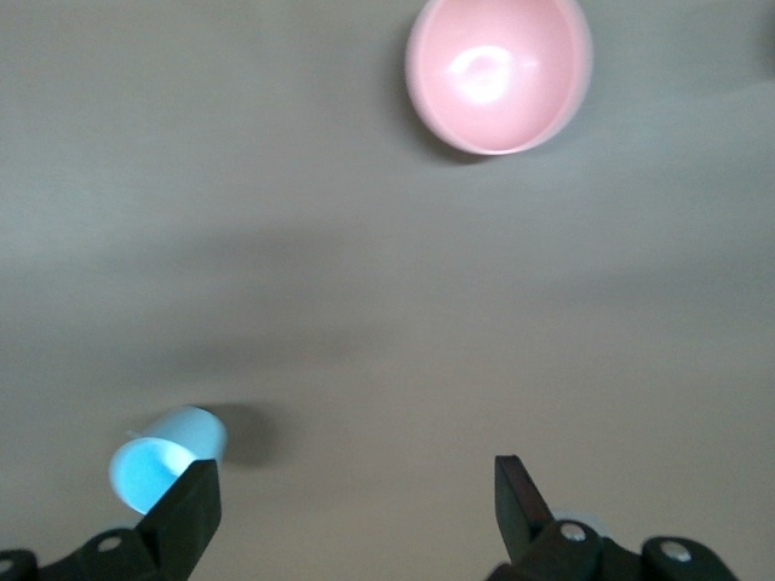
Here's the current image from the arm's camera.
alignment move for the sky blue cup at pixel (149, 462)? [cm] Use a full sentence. In the wrist camera view, aligning the jaws with the sky blue cup at pixel (149, 462) takes a move of 20.6 centimetres left and 12.5 centimetres down.
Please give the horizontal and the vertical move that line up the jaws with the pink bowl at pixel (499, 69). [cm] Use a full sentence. To aim the arm at the pink bowl, jog it 10.6 centimetres right and 22.0 centimetres up.
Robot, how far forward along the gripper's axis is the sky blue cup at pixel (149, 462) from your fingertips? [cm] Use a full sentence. The sky blue cup at pixel (149, 462) lies ahead of the gripper tips, along the gripper axis, by 24.9 centimetres.
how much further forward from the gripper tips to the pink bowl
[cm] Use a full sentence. Along the tool axis, the pink bowl sits beyond the tool tip by 25.7 centimetres.
